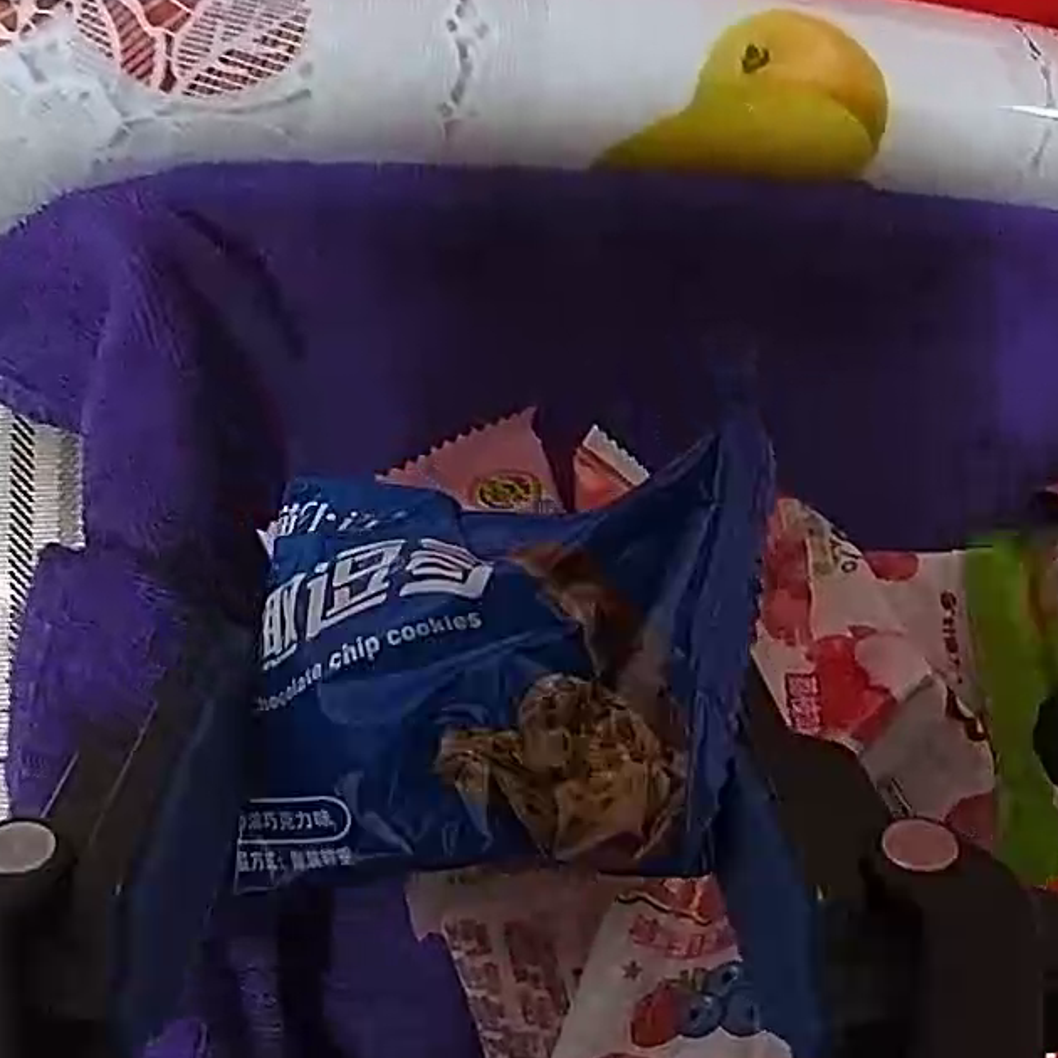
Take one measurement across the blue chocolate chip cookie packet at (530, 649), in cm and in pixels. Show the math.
True size ≈ 5.3 cm
Endpoints: (260, 660), (749, 641)
Size in the image = sqrt((749 - 260)^2 + (660 - 641)^2) = 489 px
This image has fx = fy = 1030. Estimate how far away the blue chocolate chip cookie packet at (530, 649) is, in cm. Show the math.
Depth = focal length * true size / size in the image = 1030 * 5.3 / 489 = 11.2 cm
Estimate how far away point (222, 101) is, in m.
0.148
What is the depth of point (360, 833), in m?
0.104
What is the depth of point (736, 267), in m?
0.188
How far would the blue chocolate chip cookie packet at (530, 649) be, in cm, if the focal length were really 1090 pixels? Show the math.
Depth = focal length * true size / size in the image = 1090 * 5.3 / 489 = 11.8 cm
